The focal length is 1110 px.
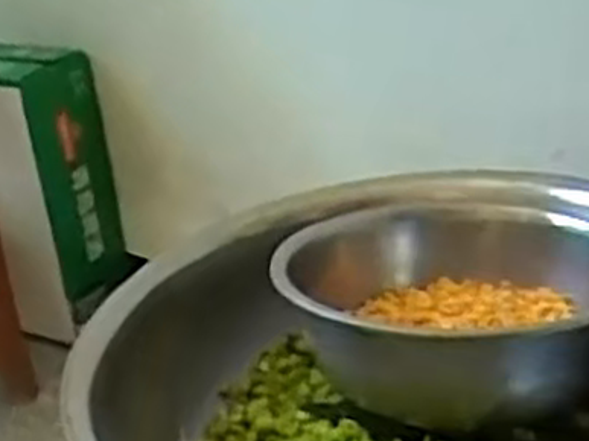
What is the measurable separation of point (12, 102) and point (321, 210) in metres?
0.65

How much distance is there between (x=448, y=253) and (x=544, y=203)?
2.99 inches

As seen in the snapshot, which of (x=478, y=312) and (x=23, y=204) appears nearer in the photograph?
(x=478, y=312)

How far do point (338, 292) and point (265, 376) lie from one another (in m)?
0.08

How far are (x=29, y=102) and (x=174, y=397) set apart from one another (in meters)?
0.65

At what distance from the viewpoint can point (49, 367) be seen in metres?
1.48

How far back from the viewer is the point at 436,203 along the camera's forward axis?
801 millimetres

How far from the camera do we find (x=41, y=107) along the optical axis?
4.432ft

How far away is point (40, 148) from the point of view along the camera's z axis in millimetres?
1379

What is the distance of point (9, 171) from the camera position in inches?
55.47

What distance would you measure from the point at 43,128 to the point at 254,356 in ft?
2.18

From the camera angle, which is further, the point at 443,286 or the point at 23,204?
the point at 23,204

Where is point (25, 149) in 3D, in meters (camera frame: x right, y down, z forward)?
(-0.339, -0.089, 1.375)

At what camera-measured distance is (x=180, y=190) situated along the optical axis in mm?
1412

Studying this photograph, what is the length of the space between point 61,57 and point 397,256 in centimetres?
73.7

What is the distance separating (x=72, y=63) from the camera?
137.3 cm

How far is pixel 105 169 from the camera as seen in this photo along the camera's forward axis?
145.7 cm

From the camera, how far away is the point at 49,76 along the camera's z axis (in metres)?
1.35

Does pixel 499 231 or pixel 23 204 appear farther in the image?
pixel 23 204

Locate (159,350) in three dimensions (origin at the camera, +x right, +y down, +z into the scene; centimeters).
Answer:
(-9.7, 9.2, 78.5)

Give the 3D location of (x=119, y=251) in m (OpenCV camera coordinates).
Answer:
(-0.244, 0.043, 1.534)
